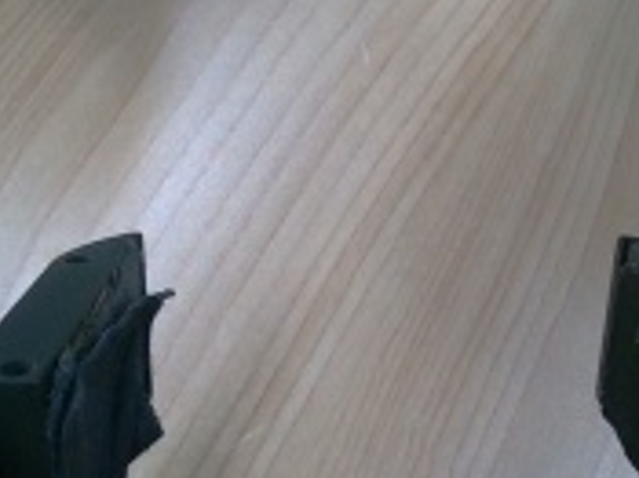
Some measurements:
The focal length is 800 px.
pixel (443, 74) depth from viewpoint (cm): 20.5
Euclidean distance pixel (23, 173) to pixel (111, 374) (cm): 9.4
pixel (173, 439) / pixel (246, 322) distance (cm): 2.8
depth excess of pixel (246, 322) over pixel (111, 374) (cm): 7.8
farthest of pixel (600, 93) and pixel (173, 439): pixel (600, 93)
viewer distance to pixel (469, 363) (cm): 17.3
